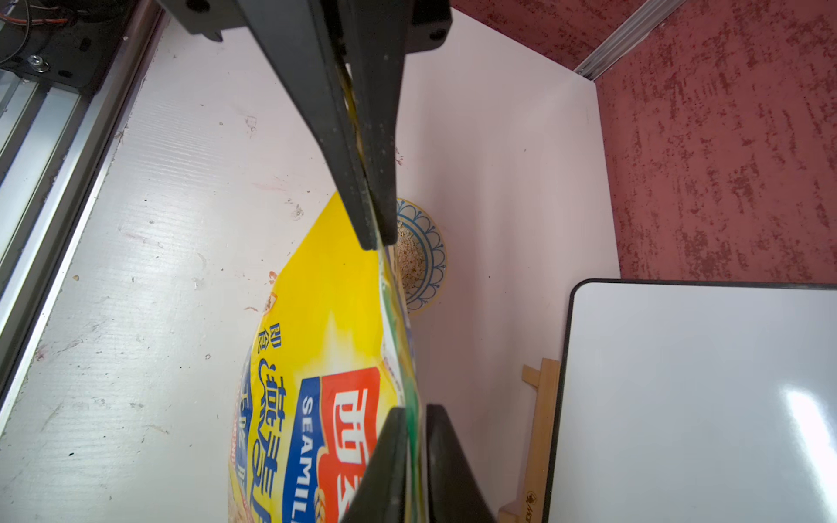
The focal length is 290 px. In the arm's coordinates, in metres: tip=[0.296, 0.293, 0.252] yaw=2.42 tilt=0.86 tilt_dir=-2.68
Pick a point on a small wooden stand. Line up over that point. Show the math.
Small wooden stand: at (542, 378)
Going straight down, the gripper lands at: (415, 423)
Offset right in the image ≈ 0.245 m
Offset up in the image ≈ -0.001 m
Image right, in the arm's axes = (cos(yaw), sin(yaw)) = (cos(2.42), sin(2.42)) = (-0.751, 0.661)
Image up, in the arm's axes = (-sin(yaw), cos(yaw)) = (-0.661, -0.751)
Move = offset right * image right + offset up * image up = 0.245 * (-0.751, 0.661) + (-0.001) * (-0.661, -0.751) = (-0.183, 0.163) m
Target = tip + move = (0.296, 0.293) + (-0.183, 0.163) = (0.113, 0.456) m
Length of the move = sqrt((-0.183)^2 + 0.163^2) = 0.245 m
Already lined up (within 0.02 m)? 0.245 >= 0.02, so no
